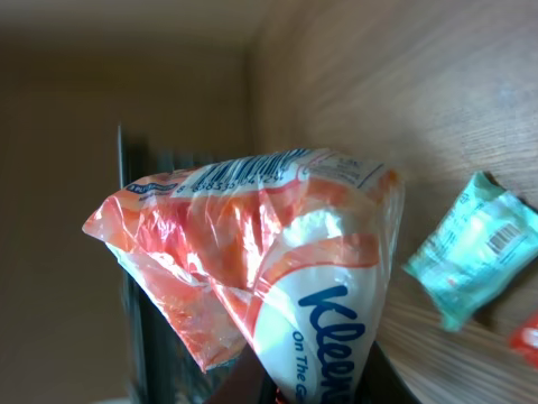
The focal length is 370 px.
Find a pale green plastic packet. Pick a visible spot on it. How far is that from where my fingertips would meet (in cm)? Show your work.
Where the fingertips would meet: at (314, 334), depth ~ 9.5 cm
Pale green plastic packet: at (491, 236), depth ~ 27.5 cm
Forward = object depth - fingertip depth = 27.5 - 9.5 = 18.0 cm
Right of the fingertips ~ 13.4 cm
Down from the fingertips ~ -0.8 cm
Distance = sqrt(forward**2 + right**2 + down**2) = sqrt(18.0**2 + 13.4**2 + (-0.8)**2) = 22.5 cm
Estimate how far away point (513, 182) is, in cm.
28.6
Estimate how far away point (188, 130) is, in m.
0.824
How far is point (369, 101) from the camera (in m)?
0.447
